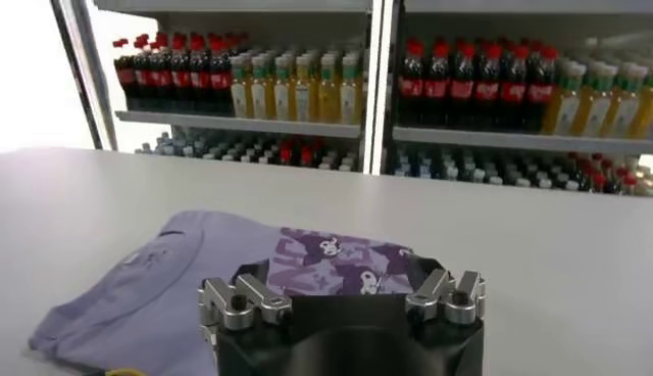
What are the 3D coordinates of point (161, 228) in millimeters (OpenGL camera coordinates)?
(-206, -44, -412)

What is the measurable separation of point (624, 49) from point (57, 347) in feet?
5.253

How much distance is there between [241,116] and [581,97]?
3.337 ft

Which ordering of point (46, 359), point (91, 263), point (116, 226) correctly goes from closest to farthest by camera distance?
1. point (46, 359)
2. point (91, 263)
3. point (116, 226)

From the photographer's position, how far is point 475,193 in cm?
49.6

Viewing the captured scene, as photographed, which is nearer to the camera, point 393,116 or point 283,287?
point 283,287

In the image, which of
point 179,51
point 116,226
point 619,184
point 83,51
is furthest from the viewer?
point 83,51

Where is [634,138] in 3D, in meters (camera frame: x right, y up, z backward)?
(0.846, 0.149, -0.934)

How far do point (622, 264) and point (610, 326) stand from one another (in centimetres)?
11.0

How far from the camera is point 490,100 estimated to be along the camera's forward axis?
97.2 cm

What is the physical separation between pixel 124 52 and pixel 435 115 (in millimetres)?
1077

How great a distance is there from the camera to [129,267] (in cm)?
34.6

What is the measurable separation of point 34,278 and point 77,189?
0.209 metres

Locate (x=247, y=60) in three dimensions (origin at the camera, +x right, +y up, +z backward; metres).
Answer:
(-0.272, 0.428, -1.103)

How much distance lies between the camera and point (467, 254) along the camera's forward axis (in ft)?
1.213

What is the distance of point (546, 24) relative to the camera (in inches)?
44.99

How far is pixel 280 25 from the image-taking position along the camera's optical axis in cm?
131.2

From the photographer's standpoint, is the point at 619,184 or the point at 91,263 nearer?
the point at 91,263

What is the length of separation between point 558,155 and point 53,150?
4.747ft

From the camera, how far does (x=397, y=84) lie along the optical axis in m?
1.004

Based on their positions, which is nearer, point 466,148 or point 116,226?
point 116,226

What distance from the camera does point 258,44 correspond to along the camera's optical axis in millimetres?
1354

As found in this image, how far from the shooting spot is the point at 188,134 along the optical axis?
1.414m
